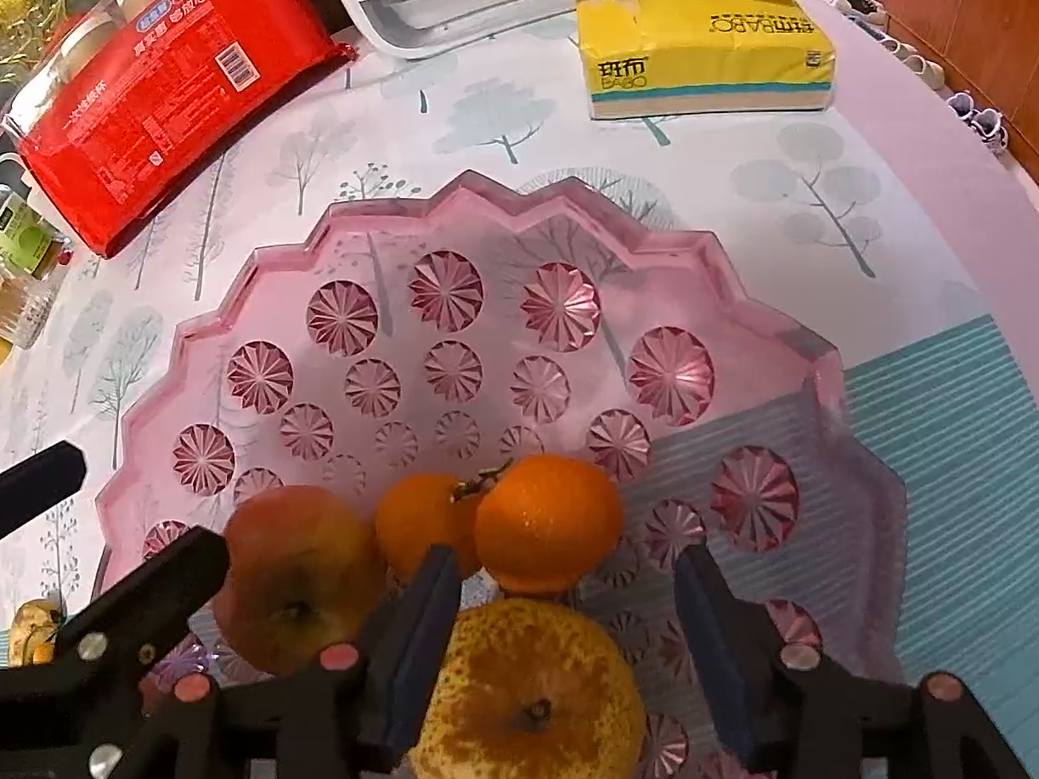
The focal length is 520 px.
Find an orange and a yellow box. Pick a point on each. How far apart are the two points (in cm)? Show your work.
Orange: pixel (548, 520), depth: about 13.5 cm
Yellow box: pixel (657, 48), depth: about 20.3 cm
Offset in the image plane: about 21.3 cm
Depth offset = 20.3 - 13.5 = 6.8 cm
Distance = sqrt(offset in the image plane^2 + depth offset^2) = sqrt(21.3^2 + 6.8^2) = 22.4 cm
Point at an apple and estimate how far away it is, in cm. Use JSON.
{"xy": [307, 573], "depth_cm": 13.6}
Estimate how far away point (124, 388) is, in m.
0.262
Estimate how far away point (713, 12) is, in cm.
19.6
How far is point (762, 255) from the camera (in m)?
0.206
